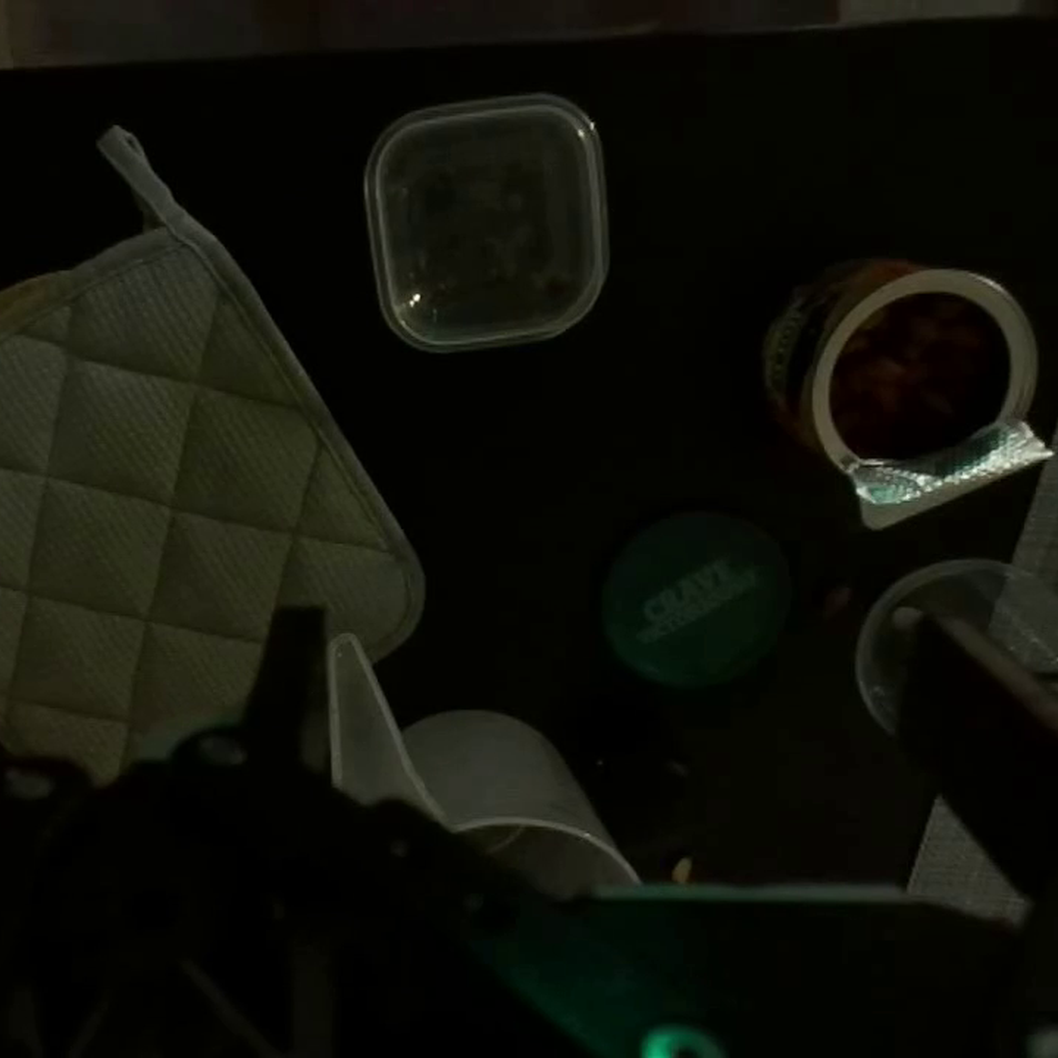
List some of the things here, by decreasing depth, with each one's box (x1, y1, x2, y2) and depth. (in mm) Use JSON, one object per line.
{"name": "green round lid", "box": [602, 513, 791, 688], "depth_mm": 496}
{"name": "clear square plastic container", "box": [364, 96, 607, 351], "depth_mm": 431}
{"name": "open food can", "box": [764, 259, 1052, 529], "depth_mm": 427}

